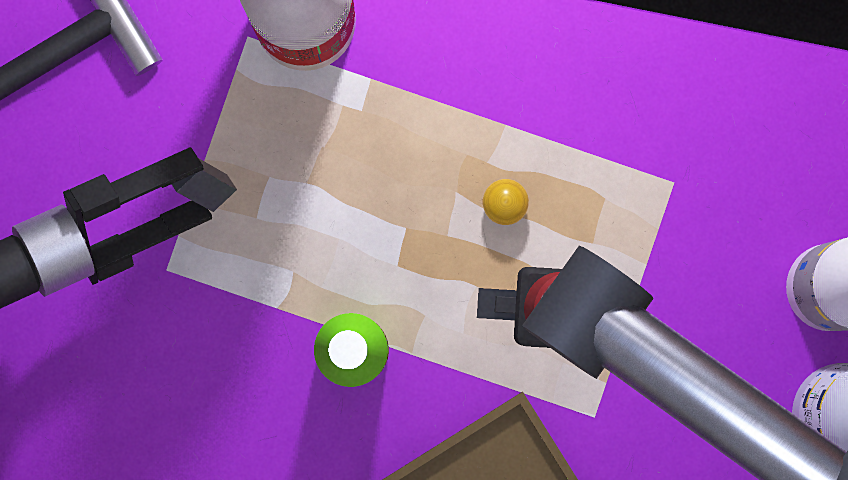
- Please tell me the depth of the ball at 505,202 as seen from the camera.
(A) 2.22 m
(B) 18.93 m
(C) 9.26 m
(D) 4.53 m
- (A) 2.22 m
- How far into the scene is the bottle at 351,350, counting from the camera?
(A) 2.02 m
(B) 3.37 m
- (A) 2.02 m
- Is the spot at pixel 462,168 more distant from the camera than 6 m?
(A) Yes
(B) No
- (B) No
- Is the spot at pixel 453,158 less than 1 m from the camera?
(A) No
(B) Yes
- (A) No
